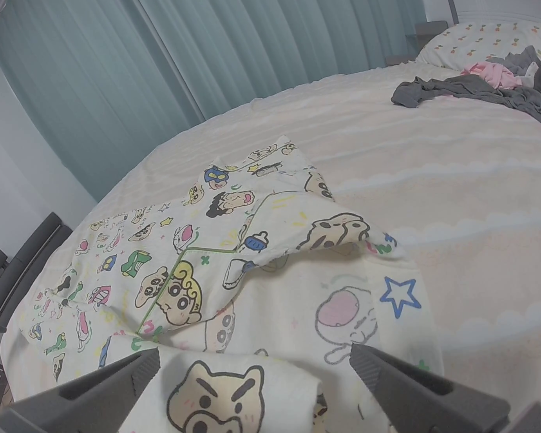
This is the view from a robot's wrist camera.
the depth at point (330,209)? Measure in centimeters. 14.7 cm
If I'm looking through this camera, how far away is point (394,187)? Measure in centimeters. 18.0 cm
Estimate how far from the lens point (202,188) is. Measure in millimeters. 292 mm
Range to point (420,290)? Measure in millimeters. 100 mm
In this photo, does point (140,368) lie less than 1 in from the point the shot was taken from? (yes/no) no
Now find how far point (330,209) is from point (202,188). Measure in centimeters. 20.8 cm
